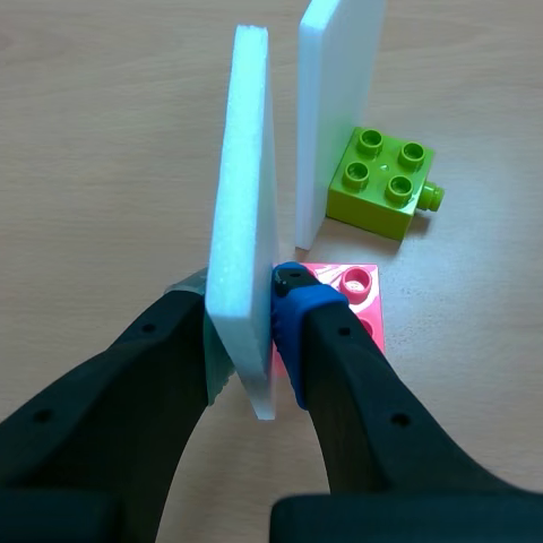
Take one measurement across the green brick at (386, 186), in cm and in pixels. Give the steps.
True span ≈ 3.7 cm
Opposite edges: (371, 232), (403, 140)
Apparent span = √((403 − 371)² + (232 − 140)²) = 97 px
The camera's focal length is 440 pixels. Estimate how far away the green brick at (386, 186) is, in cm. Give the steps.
Depth = focal length × true span / apparent span = 440 × 3.7 / 97 = 16.8 cm
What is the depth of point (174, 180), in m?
0.19
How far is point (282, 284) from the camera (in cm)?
11.0
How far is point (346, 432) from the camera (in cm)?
7.3
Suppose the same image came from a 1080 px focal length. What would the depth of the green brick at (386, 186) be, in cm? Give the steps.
Depth = focal length × true span / apparent span = 1080 × 3.7 / 97 = 41.2 cm
